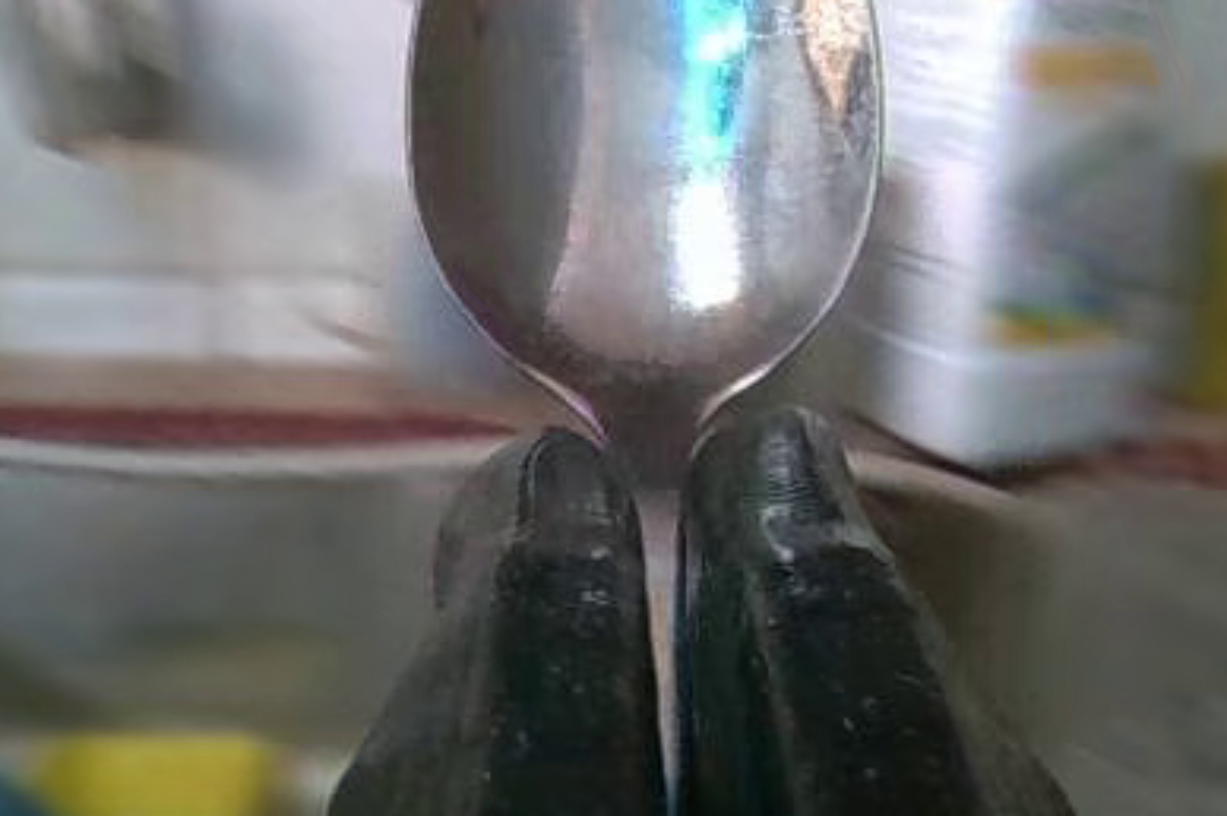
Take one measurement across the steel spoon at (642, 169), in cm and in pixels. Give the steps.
Physical size ≈ 4.2 cm
Edges: (412, 169), (874, 169)
Size in the image = 874 − 412 = 462 px
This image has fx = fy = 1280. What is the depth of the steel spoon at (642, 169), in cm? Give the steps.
Distance from the camera = focal length × physical size / size in the image = 1280 × 4.2 / 462 = 11.6 cm
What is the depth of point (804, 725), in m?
0.063
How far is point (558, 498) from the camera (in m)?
0.090
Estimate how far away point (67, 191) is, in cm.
53.1
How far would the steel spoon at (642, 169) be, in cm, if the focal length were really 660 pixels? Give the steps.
Distance from the camera = focal length × physical size / size in the image = 660 × 4.2 / 462 = 6.0 cm
